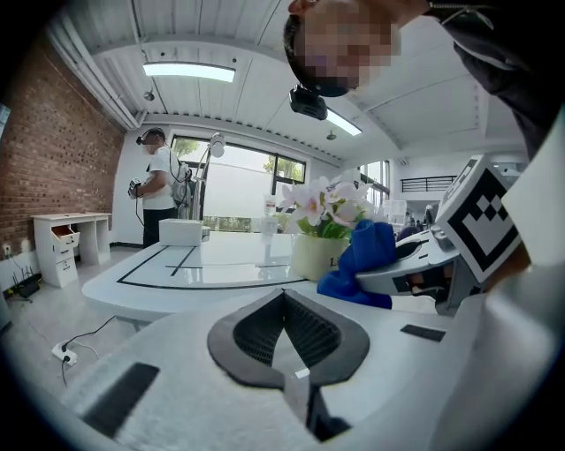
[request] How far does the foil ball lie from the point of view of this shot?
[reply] not visible
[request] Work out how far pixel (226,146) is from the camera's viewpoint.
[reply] ~2.828 m
